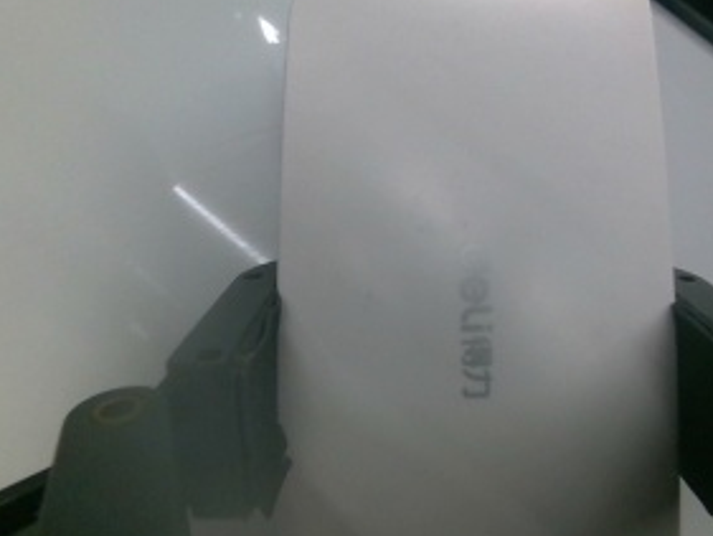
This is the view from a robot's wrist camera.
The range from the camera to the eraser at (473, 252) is 8.1 cm.
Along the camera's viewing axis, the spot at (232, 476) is 7.4 cm out.
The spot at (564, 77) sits 8.3 cm from the camera.
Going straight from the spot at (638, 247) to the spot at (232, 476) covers 6.6 cm.
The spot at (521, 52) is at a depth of 8.4 cm.
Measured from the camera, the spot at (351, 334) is 8.2 cm away.
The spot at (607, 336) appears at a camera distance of 7.8 cm.
